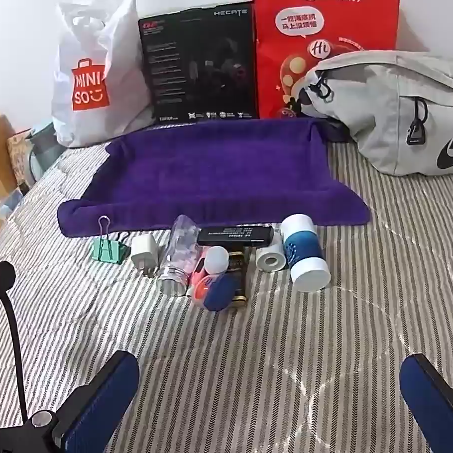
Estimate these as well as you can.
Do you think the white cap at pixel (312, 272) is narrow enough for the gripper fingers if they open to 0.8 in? No
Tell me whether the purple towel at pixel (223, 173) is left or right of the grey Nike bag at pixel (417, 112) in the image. Left
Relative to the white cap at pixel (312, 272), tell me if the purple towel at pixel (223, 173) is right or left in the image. Left
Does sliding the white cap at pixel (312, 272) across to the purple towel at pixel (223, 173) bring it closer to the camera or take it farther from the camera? Farther
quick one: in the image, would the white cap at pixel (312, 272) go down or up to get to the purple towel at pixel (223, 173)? Up
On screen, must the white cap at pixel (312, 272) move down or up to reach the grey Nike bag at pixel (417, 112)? Up
